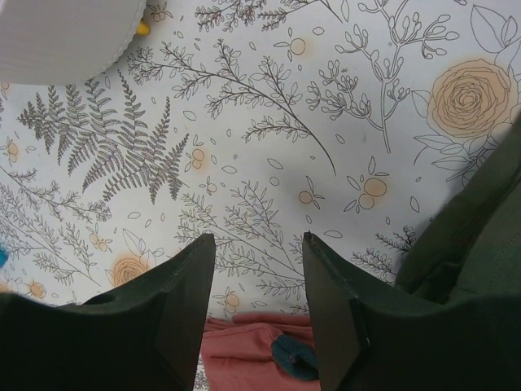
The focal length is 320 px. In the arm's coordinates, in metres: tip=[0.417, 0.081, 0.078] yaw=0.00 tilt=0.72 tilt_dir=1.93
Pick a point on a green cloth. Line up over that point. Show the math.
Green cloth: at (466, 257)
Where the gripper would land: (287, 209)
Offset right in the image ≈ 0.097 m
Offset up in the image ≈ -0.011 m
Image right, in the arm's axes = (cos(yaw), sin(yaw)) = (cos(0.00), sin(0.00)) = (1.000, 0.000)
Image up, in the arm's axes = (-sin(yaw), cos(yaw)) = (0.000, 1.000)
Move = offset right × image right + offset up × image up = 0.097 × (1.000, 0.000) + (-0.011) × (0.000, 1.000) = (0.097, -0.011) m
Goal = tip + move = (0.417, 0.081) + (0.097, -0.011) = (0.514, 0.070) m
Distance to move = √(0.097² + (-0.011)²) = 0.098 m
Lined up to begin with (within 0.02 m)? 0.098 ≥ 0.02, so no
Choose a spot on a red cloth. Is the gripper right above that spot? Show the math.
Red cloth: at (236, 348)
Where the gripper would land: (287, 209)
Offset right in the image ≈ -0.030 m
Offset up in the image ≈ -0.099 m
Image right, in the arm's axes = (cos(yaw), sin(yaw)) = (cos(0.00), sin(0.00)) = (1.000, 0.000)
Image up, in the arm's axes = (-sin(yaw), cos(yaw)) = (0.000, 1.000)
Move = offset right × image right + offset up × image up = -0.030 × (1.000, 0.000) + (-0.099) × (0.000, 1.000) = (-0.030, -0.099) m
Goal = tip + move = (0.417, 0.081) + (-0.030, -0.099) = (0.387, -0.018) m
Distance to move = √((-0.030)² + (-0.099)²) = 0.103 m
Lined up (within 0.02 m)? 0.103 ≥ 0.02, so no
